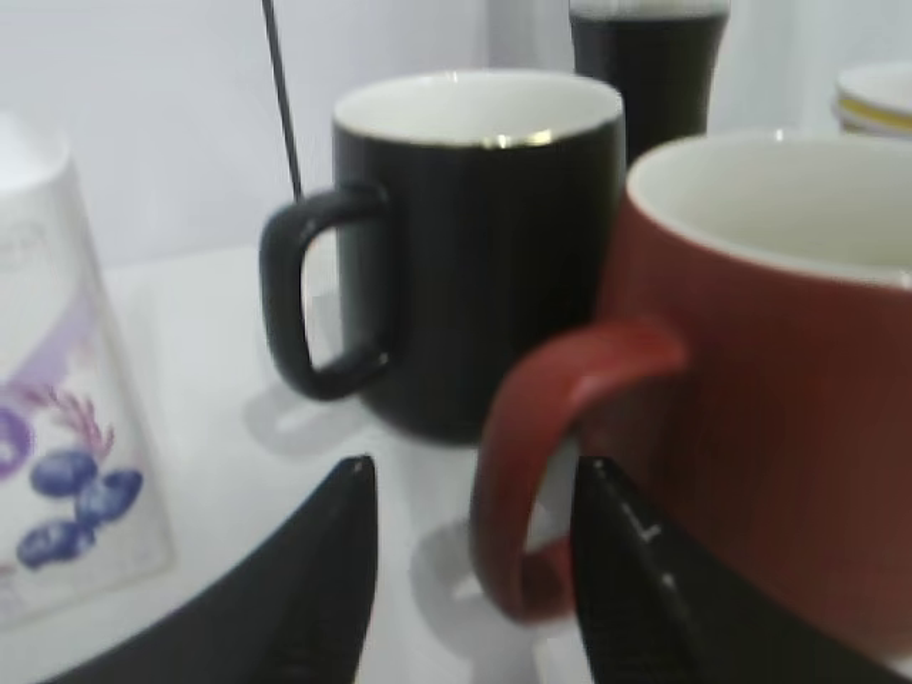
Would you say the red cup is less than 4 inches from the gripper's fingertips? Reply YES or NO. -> YES
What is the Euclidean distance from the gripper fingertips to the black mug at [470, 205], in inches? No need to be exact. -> About 3 inches.
